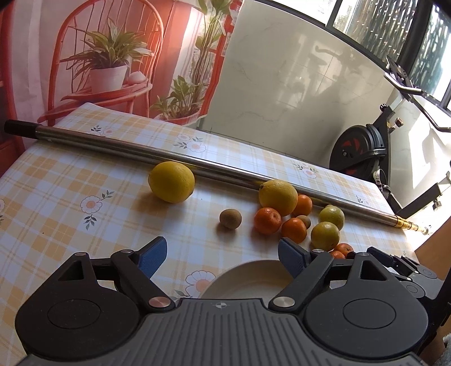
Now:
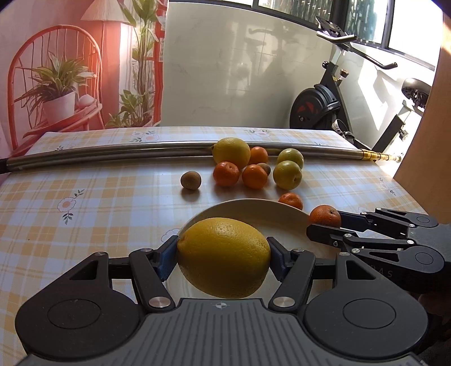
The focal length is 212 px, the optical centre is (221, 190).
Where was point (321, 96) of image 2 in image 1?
[370, 138]
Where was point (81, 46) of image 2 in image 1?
[144, 21]
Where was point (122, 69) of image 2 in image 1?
[182, 54]
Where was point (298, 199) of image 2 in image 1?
hidden
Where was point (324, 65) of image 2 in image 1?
[382, 107]
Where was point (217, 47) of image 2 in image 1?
[282, 57]
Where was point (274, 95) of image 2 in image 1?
[325, 121]
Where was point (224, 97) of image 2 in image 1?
[275, 108]
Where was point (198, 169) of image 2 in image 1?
[238, 203]
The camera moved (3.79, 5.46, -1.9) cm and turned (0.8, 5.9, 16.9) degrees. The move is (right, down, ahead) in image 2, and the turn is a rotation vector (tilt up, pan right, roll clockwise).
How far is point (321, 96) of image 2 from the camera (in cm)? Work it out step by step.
Same point in image 1: (370, 138)
Lens distortion: too large to triangulate
Estimated depth: about 110.0 cm
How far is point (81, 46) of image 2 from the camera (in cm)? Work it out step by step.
Same point in image 1: (144, 21)
Lens distortion: too large to triangulate
Estimated depth: about 46.6 cm
